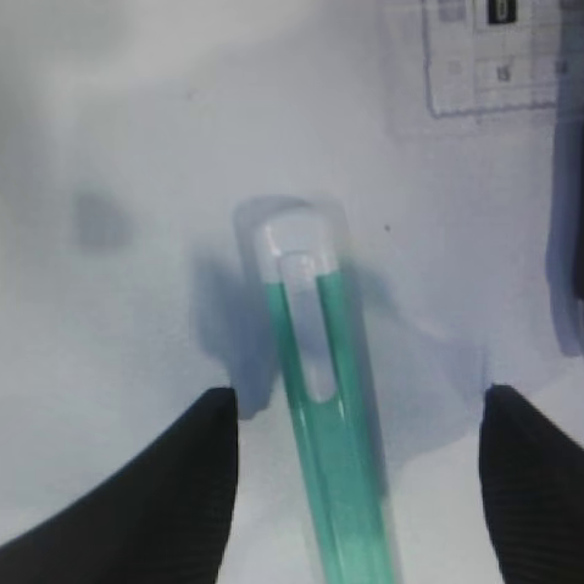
How far does the green pen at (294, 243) sit to either side of the jaws?
-> 0.013 meters to the left
In the direction the gripper is pointing, how far off is the green pen?
-> 0.012 meters
In the wrist-mounted camera's picture, how far above or below the tool's aim does the green pen appear?
A: 0.036 meters up
B: 0.036 meters down
-> A: 0.036 meters up
